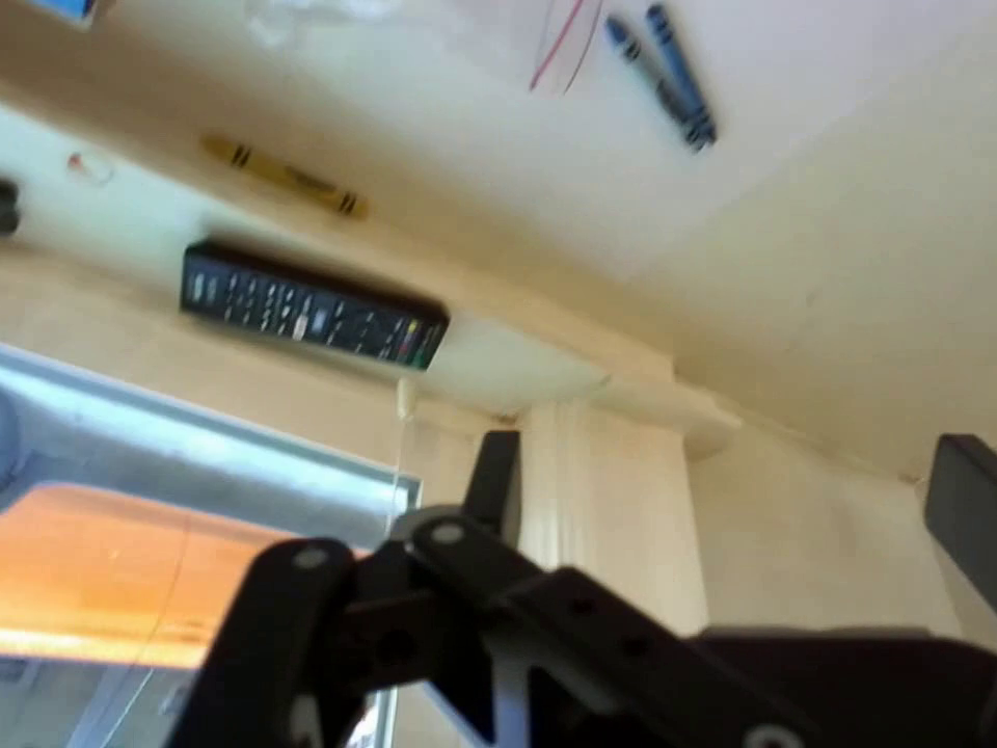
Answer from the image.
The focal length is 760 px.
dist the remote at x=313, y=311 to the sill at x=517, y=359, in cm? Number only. 12.2
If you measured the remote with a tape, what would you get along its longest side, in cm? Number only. 13.3
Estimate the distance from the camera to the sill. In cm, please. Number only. 46.2
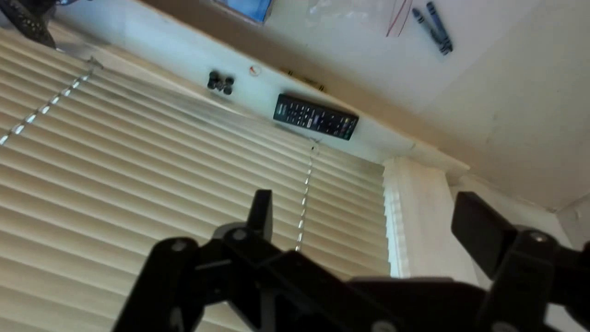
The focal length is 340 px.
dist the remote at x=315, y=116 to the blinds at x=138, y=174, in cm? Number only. 27.2
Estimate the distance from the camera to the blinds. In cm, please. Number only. 39.9
